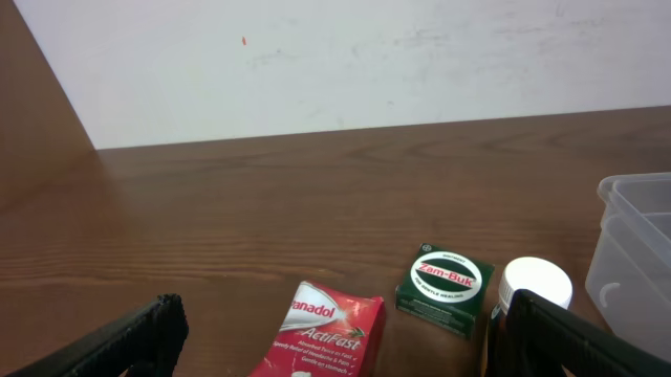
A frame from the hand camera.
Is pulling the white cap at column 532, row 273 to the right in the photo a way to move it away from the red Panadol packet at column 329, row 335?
yes
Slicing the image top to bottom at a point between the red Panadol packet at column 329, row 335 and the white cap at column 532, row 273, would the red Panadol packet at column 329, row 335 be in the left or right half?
left
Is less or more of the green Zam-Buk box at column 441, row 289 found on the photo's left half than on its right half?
less
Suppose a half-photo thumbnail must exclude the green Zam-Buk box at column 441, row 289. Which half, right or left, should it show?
left
